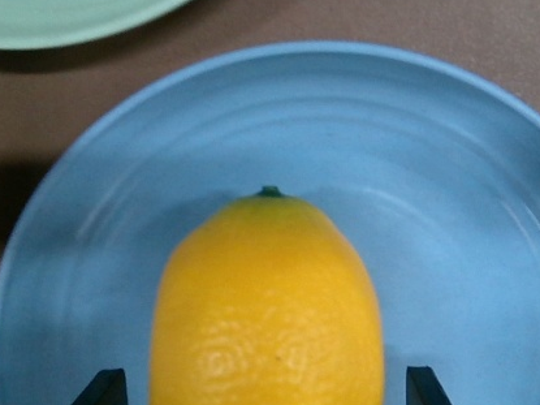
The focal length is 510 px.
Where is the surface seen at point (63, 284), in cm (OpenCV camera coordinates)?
(-6.4, 2.5, 16.0)

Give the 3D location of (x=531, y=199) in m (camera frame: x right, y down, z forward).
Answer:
(0.079, -0.001, 0.147)

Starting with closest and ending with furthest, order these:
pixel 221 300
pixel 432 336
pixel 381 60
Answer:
pixel 221 300, pixel 381 60, pixel 432 336

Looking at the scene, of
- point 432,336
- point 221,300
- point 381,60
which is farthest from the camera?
point 432,336

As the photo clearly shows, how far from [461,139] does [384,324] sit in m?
0.06

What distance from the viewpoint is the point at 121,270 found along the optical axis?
0.16 metres

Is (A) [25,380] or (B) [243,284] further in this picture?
(A) [25,380]

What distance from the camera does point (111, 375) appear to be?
147mm

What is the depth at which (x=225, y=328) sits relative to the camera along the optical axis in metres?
0.11

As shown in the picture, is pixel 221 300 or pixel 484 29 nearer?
pixel 221 300

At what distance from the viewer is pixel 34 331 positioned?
0.16m

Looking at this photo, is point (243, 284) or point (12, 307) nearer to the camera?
point (243, 284)

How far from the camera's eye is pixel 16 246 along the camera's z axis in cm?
15.0

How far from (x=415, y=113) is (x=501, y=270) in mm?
55

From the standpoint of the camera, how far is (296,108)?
148 mm

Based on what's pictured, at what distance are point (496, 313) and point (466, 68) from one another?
7.8cm

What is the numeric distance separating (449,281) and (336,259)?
5.2 cm

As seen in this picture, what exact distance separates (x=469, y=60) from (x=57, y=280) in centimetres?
14.5

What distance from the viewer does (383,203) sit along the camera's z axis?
0.15 m

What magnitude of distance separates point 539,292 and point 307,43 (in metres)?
0.10

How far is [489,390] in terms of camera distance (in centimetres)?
16.0

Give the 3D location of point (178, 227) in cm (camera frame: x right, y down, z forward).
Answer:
(-2.9, 0.8, 16.2)

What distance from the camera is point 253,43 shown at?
0.16m
